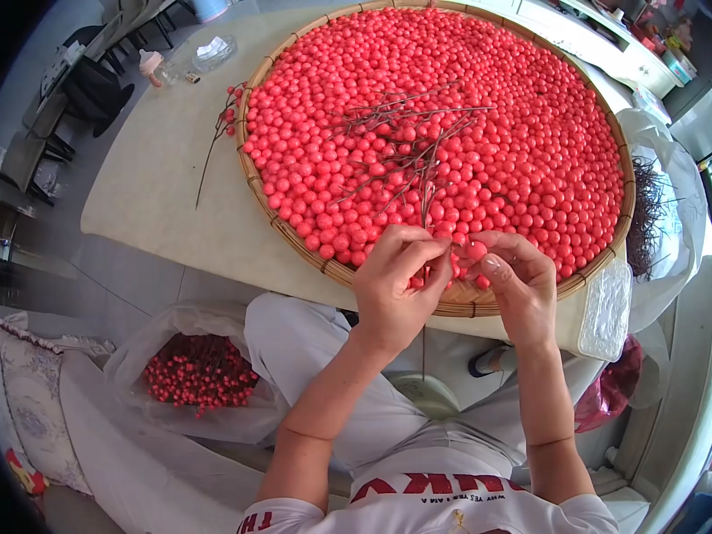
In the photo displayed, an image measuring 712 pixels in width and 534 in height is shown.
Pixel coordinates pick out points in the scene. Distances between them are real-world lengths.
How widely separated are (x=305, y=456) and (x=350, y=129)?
1.358ft

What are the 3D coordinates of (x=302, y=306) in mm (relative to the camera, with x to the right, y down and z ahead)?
(-75, 55, 376)

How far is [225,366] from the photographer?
68.8 centimetres

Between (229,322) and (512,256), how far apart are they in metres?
0.622

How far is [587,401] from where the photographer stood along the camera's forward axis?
19.20 inches

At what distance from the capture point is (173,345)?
2.288 feet

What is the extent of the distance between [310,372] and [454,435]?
0.279m

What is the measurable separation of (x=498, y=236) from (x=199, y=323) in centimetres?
65.6

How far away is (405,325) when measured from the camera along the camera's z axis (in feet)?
0.712

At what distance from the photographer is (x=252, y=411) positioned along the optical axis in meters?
0.616

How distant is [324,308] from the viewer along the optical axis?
1.286 ft

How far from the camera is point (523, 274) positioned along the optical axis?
0.703 ft

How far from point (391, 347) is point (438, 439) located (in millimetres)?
288

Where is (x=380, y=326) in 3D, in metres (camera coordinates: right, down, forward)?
(0.019, 0.047, 0.213)

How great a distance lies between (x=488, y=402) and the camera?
19.42 inches

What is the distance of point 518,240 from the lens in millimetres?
200

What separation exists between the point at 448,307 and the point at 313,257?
0.157 metres

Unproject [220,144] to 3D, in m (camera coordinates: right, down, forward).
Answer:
(-0.243, -0.215, 0.407)
